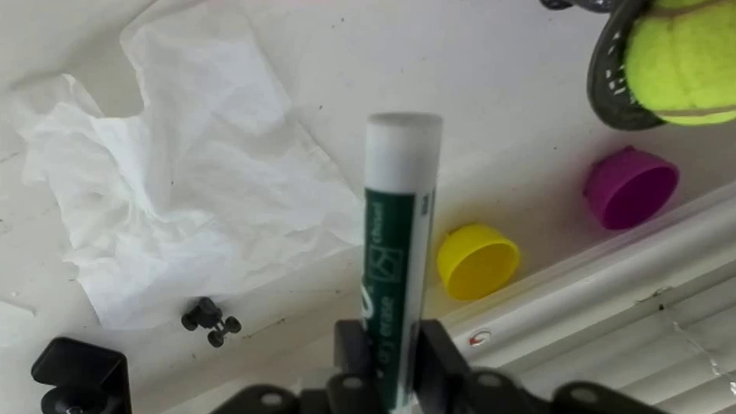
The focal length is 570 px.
| closer to viewer the small rounded yellow cup vs the thin crumpled white sheet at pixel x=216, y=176 | the thin crumpled white sheet |
| the green-and-white cylindrical plastic dry-erase marker observed depth | 0.136m |
| true width of the small rounded yellow cup | 0.058m |
